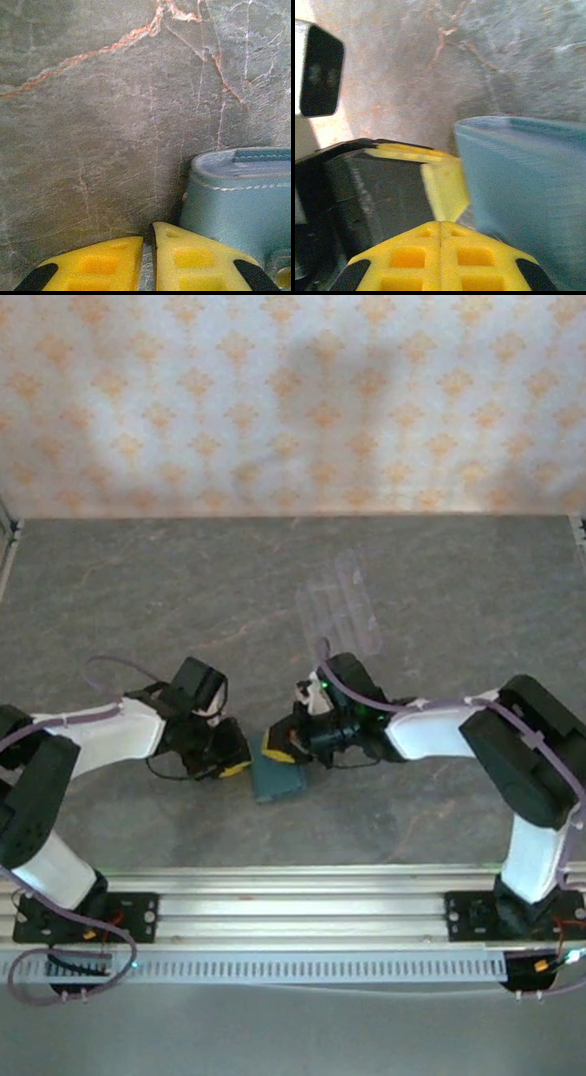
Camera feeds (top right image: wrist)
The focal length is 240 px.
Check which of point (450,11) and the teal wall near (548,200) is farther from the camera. Comparing point (450,11) with the teal wall near (548,200), the object at greater depth is point (450,11).
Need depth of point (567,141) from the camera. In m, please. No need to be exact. In camera coordinates, point (567,141) has a depth of 0.07 m.
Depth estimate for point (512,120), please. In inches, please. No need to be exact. Relative to the camera, point (512,120) sits at a depth of 4 in.
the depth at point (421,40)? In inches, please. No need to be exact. Seen from the camera, point (421,40) lies at a depth of 5 in.
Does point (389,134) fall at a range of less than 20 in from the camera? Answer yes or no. yes
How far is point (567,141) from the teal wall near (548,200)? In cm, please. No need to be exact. In the real scene, point (567,141) and the teal wall near (548,200) are separated by 2 cm, point to point.
